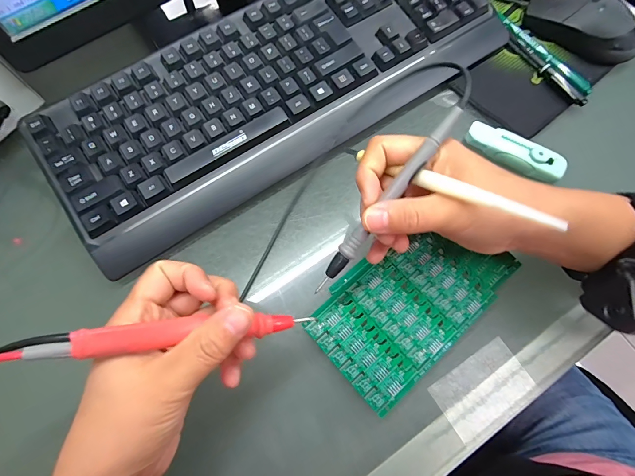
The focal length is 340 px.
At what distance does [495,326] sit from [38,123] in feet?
1.417

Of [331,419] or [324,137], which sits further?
[324,137]

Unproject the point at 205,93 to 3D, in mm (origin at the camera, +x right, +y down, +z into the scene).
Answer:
(-97, -125, 298)

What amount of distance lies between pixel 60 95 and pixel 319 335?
381 mm

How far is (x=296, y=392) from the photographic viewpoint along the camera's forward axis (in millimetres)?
260

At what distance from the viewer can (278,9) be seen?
1.055ft

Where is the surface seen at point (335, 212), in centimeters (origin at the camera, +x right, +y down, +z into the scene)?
(1.5, -2.2, 30.2)

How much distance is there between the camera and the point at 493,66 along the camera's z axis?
35.5 centimetres

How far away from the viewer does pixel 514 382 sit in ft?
0.857

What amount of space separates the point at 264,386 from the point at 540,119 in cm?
34.9

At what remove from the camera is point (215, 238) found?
0.975ft

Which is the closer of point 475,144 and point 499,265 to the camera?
point 499,265

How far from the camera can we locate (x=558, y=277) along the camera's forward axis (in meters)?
0.276

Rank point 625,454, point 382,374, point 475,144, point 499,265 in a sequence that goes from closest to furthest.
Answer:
1. point 382,374
2. point 499,265
3. point 475,144
4. point 625,454

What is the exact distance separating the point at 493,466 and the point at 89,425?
376 millimetres

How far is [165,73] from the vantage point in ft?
0.983

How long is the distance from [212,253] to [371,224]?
0.150m

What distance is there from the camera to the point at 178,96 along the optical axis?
0.296 m

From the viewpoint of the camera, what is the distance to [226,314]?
0.580 ft

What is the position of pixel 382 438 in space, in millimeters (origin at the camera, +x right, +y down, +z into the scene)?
(47, 147, 251)

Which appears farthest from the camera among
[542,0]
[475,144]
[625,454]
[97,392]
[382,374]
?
[625,454]

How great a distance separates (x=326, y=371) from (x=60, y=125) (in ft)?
0.970
